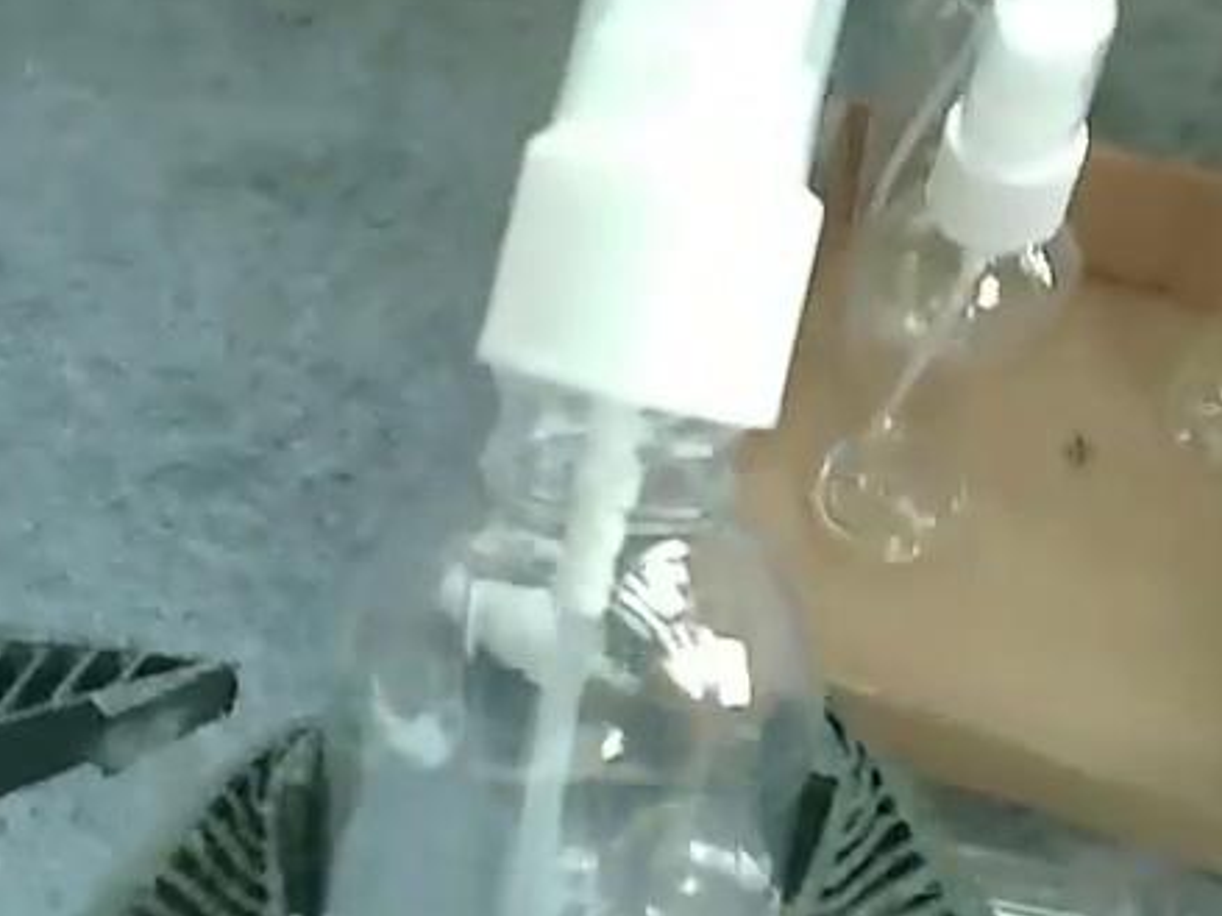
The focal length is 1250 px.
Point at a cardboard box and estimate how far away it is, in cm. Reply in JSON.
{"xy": [1164, 650], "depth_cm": 27.9}
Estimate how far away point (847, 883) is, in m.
0.102
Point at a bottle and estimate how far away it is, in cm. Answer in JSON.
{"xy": [975, 240], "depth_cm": 21.0}
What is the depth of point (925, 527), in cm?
29.6
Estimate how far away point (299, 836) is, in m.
0.105
